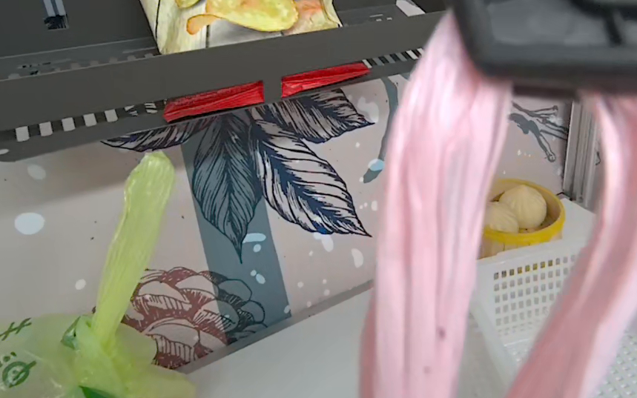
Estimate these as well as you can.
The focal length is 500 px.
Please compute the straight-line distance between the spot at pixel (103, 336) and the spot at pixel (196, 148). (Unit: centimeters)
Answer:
25.2
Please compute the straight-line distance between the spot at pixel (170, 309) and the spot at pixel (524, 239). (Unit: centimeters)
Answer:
46.8
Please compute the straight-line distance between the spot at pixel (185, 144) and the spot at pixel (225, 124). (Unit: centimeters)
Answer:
4.8
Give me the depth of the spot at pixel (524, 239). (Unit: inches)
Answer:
26.3
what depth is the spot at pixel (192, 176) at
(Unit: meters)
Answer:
0.627
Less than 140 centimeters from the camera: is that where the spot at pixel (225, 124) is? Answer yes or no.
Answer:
Yes
